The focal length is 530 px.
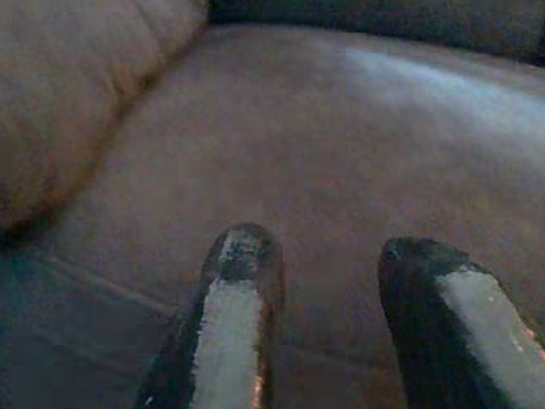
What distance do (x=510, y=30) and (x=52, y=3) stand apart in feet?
1.932

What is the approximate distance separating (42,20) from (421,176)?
0.234m

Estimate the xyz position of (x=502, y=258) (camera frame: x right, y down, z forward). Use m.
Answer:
(0.131, 0.031, 0.300)

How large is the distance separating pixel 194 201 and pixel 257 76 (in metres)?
0.163

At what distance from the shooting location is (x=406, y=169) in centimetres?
33.4

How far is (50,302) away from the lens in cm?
27.2

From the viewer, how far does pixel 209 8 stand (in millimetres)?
648

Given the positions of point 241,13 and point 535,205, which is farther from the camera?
point 241,13

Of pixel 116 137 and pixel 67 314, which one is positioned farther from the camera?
pixel 116 137

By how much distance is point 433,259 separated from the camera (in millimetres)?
78

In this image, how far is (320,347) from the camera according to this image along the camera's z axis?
10.89 inches

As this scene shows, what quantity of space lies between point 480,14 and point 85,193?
0.575 metres

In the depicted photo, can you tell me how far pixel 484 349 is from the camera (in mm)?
61

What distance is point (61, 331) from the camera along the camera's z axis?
0.900 feet

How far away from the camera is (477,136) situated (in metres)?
0.374

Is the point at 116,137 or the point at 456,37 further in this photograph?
the point at 456,37

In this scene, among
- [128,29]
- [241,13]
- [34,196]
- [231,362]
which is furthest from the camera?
[241,13]

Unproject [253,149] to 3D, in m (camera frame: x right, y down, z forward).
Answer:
(-0.013, -0.035, 0.335)

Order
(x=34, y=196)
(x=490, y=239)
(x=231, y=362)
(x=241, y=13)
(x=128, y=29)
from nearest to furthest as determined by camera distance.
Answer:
1. (x=231, y=362)
2. (x=34, y=196)
3. (x=490, y=239)
4. (x=128, y=29)
5. (x=241, y=13)

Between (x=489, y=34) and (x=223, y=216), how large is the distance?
1.767ft

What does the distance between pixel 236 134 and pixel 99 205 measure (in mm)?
102

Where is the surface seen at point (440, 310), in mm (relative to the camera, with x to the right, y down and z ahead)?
(22, 14, 68)

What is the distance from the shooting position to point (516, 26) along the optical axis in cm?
68.7
